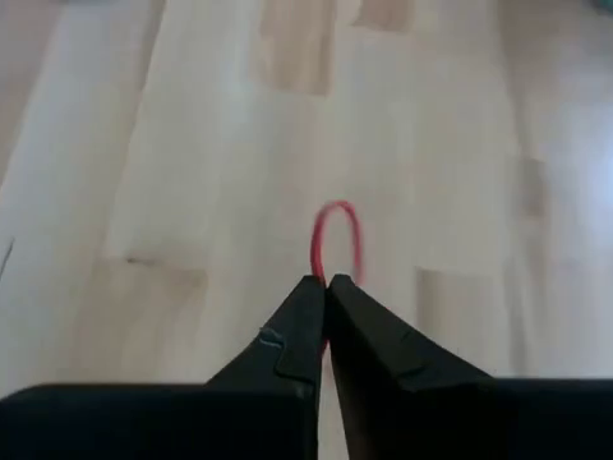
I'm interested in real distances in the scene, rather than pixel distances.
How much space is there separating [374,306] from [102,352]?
11.5cm

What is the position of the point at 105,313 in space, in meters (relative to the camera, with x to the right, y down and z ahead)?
(-0.077, 0.032, 0.156)

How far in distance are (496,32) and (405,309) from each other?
16.9 cm

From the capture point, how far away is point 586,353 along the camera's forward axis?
183 mm

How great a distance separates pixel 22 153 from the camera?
170 mm

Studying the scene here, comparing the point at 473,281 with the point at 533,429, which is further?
the point at 473,281

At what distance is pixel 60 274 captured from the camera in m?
0.158

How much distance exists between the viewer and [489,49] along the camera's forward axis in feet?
0.755

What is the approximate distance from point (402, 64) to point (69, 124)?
16.4 centimetres

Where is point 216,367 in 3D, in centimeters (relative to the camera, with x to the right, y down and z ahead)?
(-3.4, 5.2, 15.7)

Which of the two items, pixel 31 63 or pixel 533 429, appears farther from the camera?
pixel 31 63

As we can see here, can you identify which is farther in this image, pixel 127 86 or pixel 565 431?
pixel 127 86

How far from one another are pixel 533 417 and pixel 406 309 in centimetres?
14.3

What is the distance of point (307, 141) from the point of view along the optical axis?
0.194 m

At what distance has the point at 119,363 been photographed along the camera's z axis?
0.151 m

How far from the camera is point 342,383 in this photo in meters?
0.088

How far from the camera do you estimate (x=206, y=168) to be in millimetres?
181

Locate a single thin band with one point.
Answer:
[335,243]
